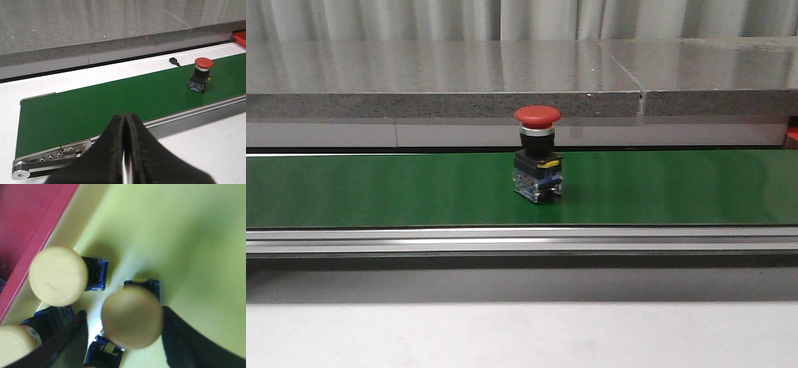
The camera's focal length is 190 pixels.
Q1. Determine whether the white table at column 214, row 145 is located at a distance greater than 10 inches from the camera.
A1. Yes

Q2. dist the surface at column 182, row 41 to the white table at column 214, row 145?
A2. 16.5 inches

Q3. dist the surface at column 227, row 107 to the surface at column 166, row 18?
A3. 17.5 inches

Q4. What's the distance to the surface at column 84, row 56 from the camera position?
A4. 24.7 inches

